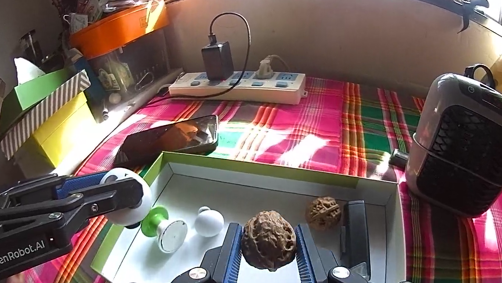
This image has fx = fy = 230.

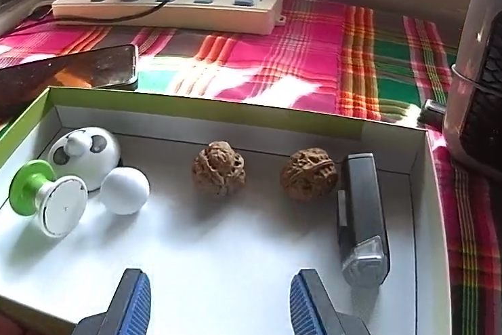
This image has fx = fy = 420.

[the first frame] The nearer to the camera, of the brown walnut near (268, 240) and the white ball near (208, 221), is the brown walnut.
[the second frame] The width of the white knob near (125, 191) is 1.0 in.
